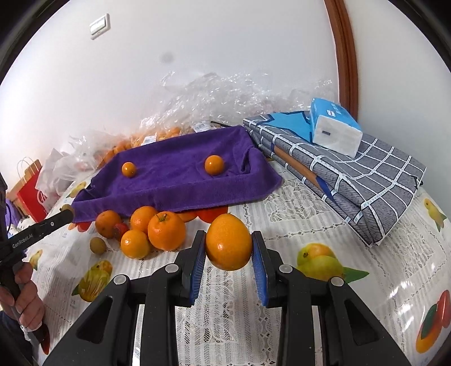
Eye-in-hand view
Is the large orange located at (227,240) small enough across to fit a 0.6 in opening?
no
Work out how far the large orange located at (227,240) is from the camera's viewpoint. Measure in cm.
10.2 cm from the camera.
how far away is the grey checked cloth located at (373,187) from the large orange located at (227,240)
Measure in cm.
Roughly 19.2 cm.
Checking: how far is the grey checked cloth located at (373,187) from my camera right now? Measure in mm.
The camera is 160 mm from the grey checked cloth located at (373,187).
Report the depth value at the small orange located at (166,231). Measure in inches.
It's roughly 6.3 in from the lens.
